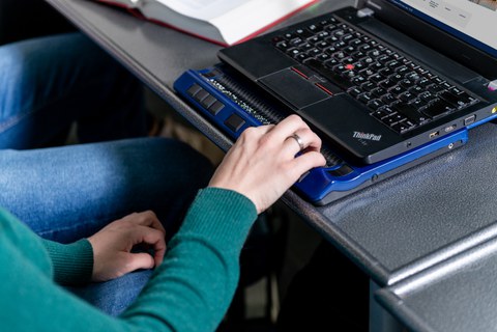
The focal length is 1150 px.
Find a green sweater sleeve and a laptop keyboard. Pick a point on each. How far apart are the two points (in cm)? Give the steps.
Green sweater sleeve: pixel (70, 261), depth ~ 140.6 cm
Laptop keyboard: pixel (372, 75), depth ~ 141.5 cm
Offset across the image ~ 43.6 cm
Depth offset = 141.5 - 140.6 = 0.9 cm
Total distance = sqrt(offset across the image**2 + depth offset**2) = sqrt(43.6**2 + 0.9**2) = 43.6 cm
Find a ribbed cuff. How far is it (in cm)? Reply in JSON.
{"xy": [221, 217], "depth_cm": 124.4}
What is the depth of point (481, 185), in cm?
132.3
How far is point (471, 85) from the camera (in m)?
1.397
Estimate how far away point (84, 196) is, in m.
1.570
